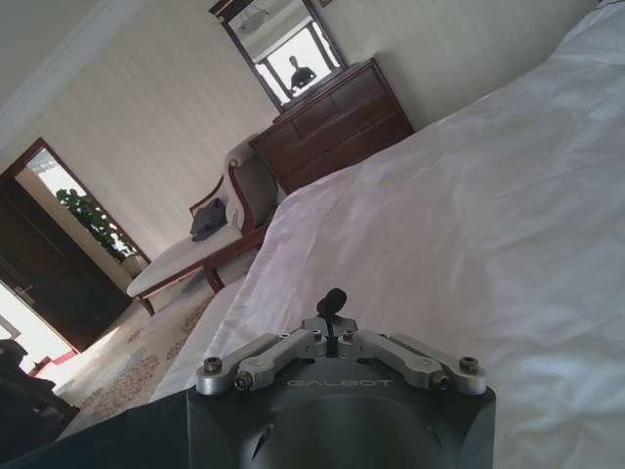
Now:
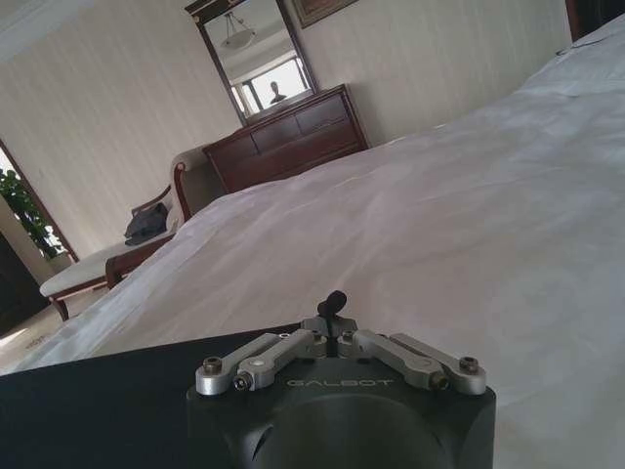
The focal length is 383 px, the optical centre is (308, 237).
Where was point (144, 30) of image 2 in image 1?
[173, 39]
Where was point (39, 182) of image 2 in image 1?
[103, 195]
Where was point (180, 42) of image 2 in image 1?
[208, 43]
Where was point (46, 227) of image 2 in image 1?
[111, 234]
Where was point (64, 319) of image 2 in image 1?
[151, 314]
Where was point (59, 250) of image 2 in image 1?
[126, 254]
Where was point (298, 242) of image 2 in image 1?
[404, 234]
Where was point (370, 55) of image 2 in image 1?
[393, 20]
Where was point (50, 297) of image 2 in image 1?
[136, 296]
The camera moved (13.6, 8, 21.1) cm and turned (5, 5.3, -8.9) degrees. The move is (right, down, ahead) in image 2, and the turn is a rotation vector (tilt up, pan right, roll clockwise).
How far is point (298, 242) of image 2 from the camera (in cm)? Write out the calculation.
In image 1: (404, 234)
Lens distortion: small
Without the rotation = (404, 234) rotated by (-5, -5.3, 8.9) degrees = (364, 279)
Shift in x = 364 − 298 = 66 px
Pixels from centre = 364 − 308 = 56 px
Depth = (focal length × move right − pixels from centre × move ahead) ÷ shift = (383 × 13.6 − 56 × 21.1) ÷ 66 = (5208.8 − 1181.6) ÷ 66 = 4027.2 ÷ 66 = 61.0 cm
